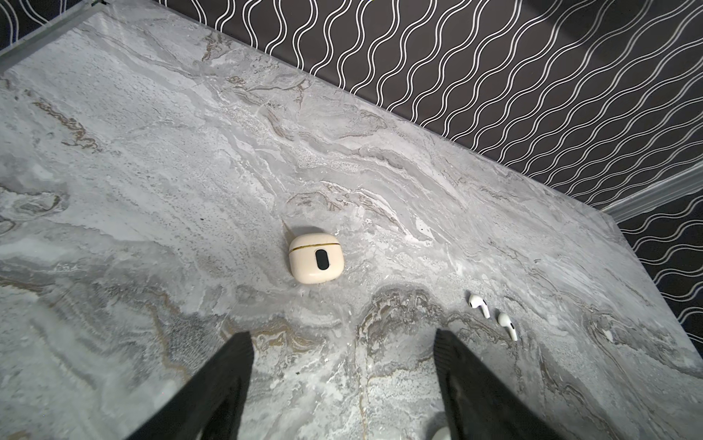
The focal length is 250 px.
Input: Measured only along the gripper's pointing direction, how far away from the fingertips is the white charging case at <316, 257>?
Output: 12.8 cm
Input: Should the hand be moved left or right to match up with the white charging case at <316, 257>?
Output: Left
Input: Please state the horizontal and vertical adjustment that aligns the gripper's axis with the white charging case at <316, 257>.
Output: Left: 2.6 cm and down: 5.8 cm
